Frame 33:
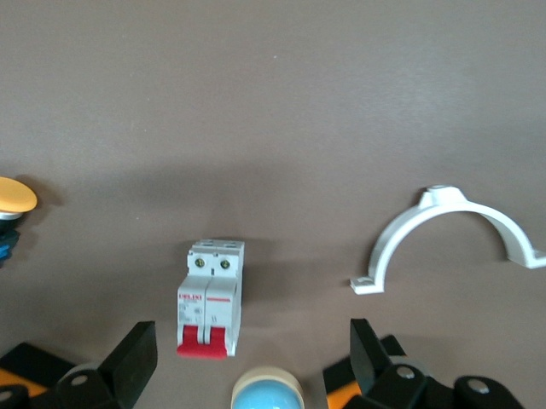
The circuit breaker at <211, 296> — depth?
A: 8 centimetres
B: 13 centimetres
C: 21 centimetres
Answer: C: 21 centimetres
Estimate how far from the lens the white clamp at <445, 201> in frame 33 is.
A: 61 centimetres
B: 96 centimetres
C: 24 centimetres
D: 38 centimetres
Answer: C: 24 centimetres
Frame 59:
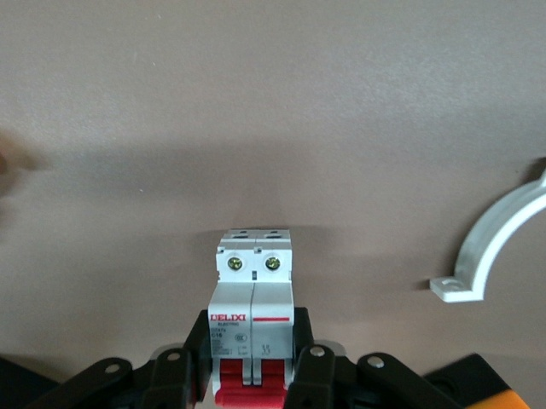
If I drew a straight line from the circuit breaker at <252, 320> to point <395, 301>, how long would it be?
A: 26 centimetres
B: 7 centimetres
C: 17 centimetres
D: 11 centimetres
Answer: D: 11 centimetres
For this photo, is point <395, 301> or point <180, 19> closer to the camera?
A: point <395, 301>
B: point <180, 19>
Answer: B: point <180, 19>
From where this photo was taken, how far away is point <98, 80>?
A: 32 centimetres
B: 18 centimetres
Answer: B: 18 centimetres
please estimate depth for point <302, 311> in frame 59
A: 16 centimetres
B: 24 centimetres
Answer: A: 16 centimetres
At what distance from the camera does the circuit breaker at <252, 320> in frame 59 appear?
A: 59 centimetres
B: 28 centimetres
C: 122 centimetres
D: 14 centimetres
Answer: D: 14 centimetres
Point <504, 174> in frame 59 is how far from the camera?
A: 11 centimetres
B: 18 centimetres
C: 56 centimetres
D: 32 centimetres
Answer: B: 18 centimetres
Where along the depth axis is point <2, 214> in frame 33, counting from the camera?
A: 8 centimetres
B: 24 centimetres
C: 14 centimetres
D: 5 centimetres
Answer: B: 24 centimetres
